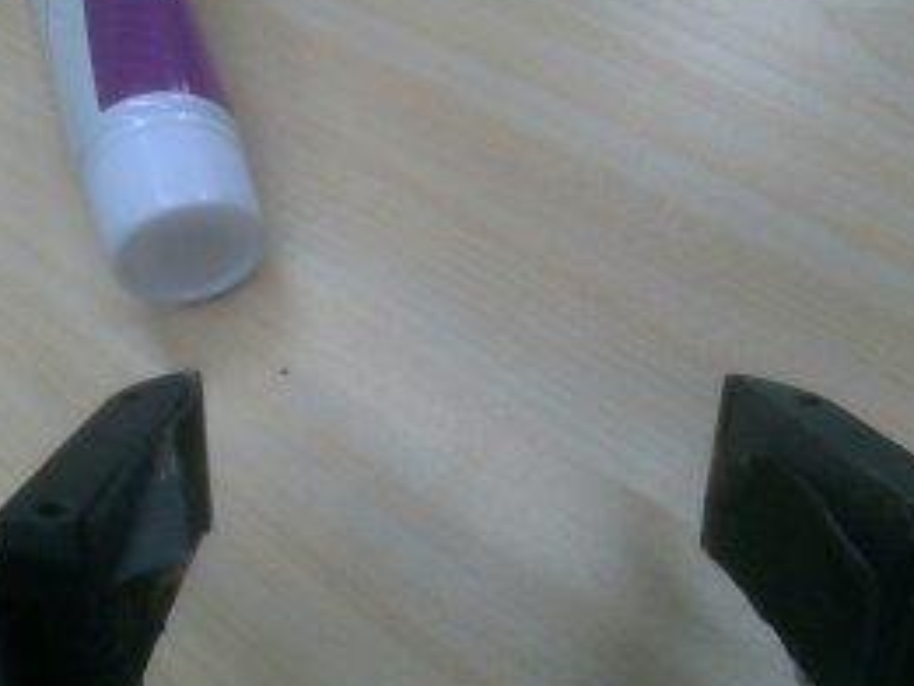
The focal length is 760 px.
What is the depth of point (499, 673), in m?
0.115
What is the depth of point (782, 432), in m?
0.078
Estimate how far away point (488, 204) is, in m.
0.149
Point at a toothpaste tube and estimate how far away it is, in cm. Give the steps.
Position in the image: (145, 120)
Endpoints: (71, 136), (222, 91)
Size in the image = √((222 − 71)² + (136 − 91)²) = 158 px
True size ≈ 2.6 cm
Depth = focal length × true size ÷ size in the image = 760 × 2.6 ÷ 158 = 12.5 cm
